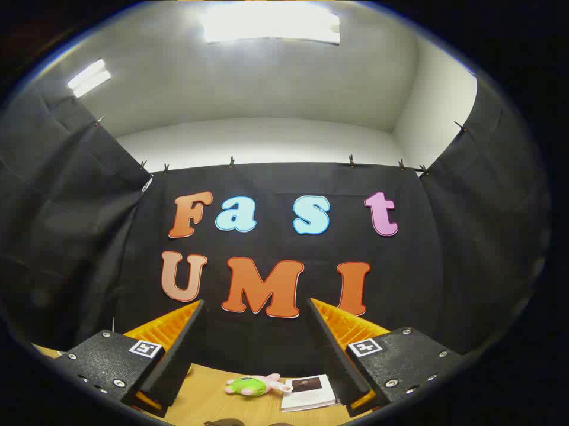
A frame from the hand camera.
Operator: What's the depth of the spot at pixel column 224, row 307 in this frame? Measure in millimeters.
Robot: 781 mm from the camera.
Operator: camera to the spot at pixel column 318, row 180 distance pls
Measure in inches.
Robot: About 44.4 in from the camera.
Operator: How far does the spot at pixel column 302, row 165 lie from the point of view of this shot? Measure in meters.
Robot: Its depth is about 1.198 m.
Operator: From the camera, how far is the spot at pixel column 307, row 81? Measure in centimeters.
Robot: 187.1 cm.
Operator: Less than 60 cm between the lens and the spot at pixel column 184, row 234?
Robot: no
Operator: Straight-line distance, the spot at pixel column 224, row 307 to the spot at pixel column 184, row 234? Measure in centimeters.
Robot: Somewhere around 53.7 cm.
